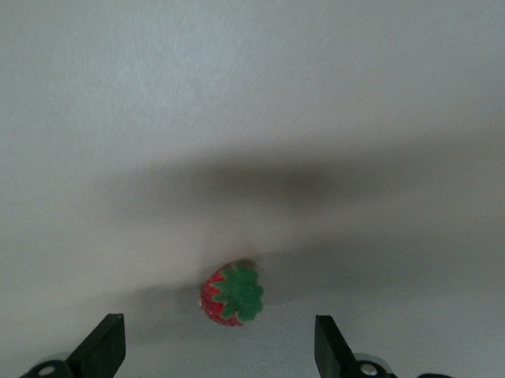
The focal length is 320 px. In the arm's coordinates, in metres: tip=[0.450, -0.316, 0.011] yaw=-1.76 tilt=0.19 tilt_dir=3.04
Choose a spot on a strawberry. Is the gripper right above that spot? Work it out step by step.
Strawberry: at (232, 294)
Where the gripper would land: (221, 314)
Error right in the picture ≈ 0.006 m
Error up in the picture ≈ 0.010 m
Picture right, in the arm's axes = (cos(yaw), sin(yaw)) = (cos(-1.76), sin(-1.76)) = (-0.188, -0.982)
Picture up, in the arm's axes = (-sin(yaw), cos(yaw)) = (0.982, -0.188)
Move = error right × picture right + error up × picture up = 0.006 × (-0.188, -0.982) + 0.010 × (0.982, -0.188) = (0.009, -0.008) m
Target = tip + move = (0.450, -0.316) + (0.009, -0.008) = (0.459, -0.324) m
Distance to move = √(0.009² + (-0.008)²) = 0.012 m
Lined up (within 0.02 m)? 0.012 < 0.02, so yes
